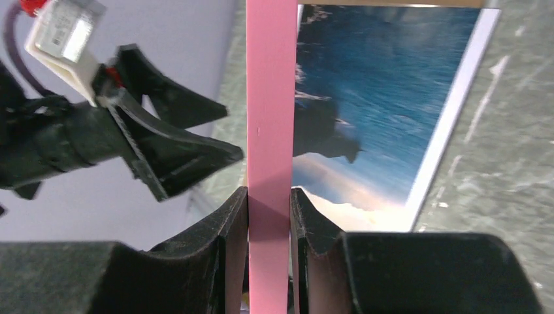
Question: What's the distance to the spot at pixel x=432, y=40 from the camera position? Reply in plain English.
Answer: The spot at pixel x=432, y=40 sits about 340 millimeters away.

Question: Which lies at the greater depth: the spot at pixel x=522, y=178 or the spot at pixel x=153, y=129? Reply in plain English.
Answer: It would be the spot at pixel x=522, y=178.

Question: Depth comparison between the spot at pixel x=240, y=139 and the spot at pixel x=403, y=33: which is farther? Reply in plain English.
Answer: The more distant is the spot at pixel x=240, y=139.

Question: So how far away from us is the spot at pixel x=464, y=39 in this picture? Reply in plain English.
Answer: It's about 318 millimeters away.

Question: please estimate depth for the spot at pixel x=96, y=118
Reply in plain English.
Answer: Its depth is about 227 millimeters.

